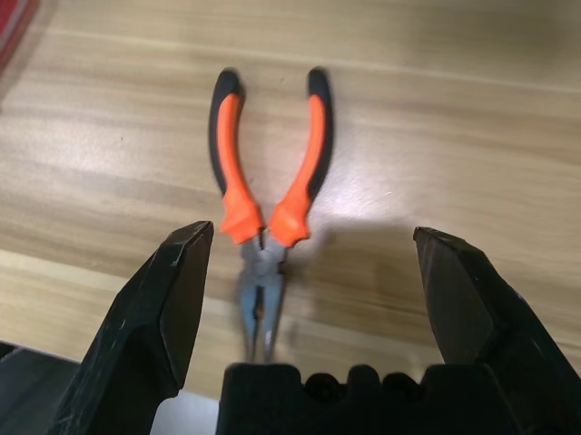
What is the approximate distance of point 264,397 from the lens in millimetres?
59

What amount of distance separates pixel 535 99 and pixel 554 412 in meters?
0.158

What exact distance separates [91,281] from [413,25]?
229mm

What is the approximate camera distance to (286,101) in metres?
0.196

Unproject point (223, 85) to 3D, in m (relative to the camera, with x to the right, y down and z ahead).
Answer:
(-0.033, -0.071, 0.194)

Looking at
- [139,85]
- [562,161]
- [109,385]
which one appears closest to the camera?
[109,385]

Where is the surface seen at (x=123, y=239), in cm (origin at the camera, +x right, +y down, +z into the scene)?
(-9.4, 1.4, 20.8)

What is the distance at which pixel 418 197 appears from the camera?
180 mm

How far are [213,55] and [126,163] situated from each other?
8.2cm

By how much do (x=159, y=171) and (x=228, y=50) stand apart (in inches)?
3.18

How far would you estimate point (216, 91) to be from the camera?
196 millimetres

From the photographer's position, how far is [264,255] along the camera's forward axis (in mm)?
188

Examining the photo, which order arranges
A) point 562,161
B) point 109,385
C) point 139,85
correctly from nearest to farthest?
point 109,385, point 562,161, point 139,85

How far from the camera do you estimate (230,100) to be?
0.193 metres

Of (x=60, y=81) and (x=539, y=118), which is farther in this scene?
(x=60, y=81)

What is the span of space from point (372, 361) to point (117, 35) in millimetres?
241

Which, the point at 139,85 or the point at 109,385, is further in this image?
the point at 139,85

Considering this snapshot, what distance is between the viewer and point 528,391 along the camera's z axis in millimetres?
72

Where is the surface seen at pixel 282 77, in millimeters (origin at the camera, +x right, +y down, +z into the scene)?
(-1, -77, 198)

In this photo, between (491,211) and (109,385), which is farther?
(491,211)

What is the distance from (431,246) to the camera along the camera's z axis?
115mm

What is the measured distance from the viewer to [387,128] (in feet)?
0.606

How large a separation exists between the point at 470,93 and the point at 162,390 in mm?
185
